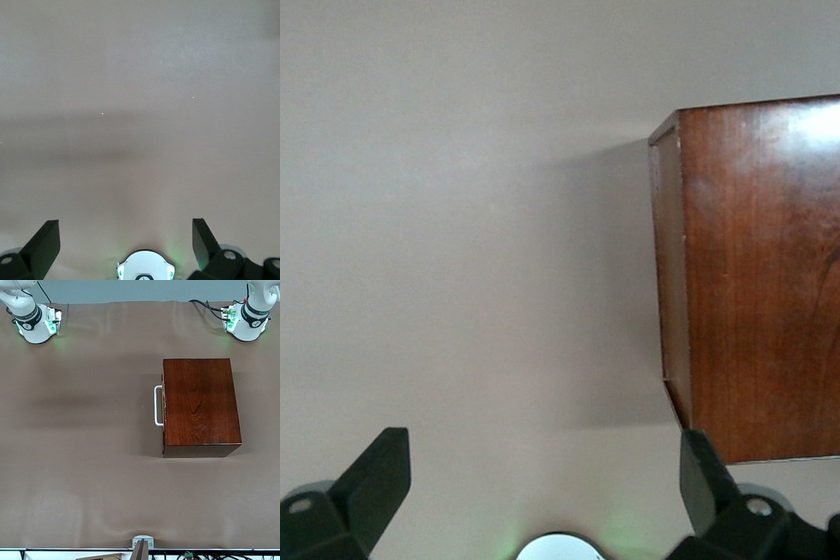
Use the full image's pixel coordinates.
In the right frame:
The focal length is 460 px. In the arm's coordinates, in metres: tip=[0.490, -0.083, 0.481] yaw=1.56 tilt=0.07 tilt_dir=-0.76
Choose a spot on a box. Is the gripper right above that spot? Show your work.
Box: at (807, 274)
Going straight down, the gripper lands at: (583, 275)
Gap right in the image: about 0.213 m
Gap up in the image: about 0.025 m
Image right, in the arm's axes = (cos(yaw), sin(yaw)) = (cos(1.56), sin(1.56)) = (0.011, 1.000)
Image up, in the arm's axes = (-sin(yaw), cos(yaw)) = (-1.000, 0.011)
Move = gap right * image right + gap up * image up = 0.213 * (0.011, 1.000) + 0.025 * (-1.000, 0.011) = (-0.023, 0.213) m
Goal = tip + move = (0.490, -0.083) + (-0.023, 0.213) = (0.467, 0.130) m
Distance to move = sqrt((-0.023)^2 + 0.213^2) = 0.214 m
Lined up (within 0.02 m)? 0.214 >= 0.02, so no
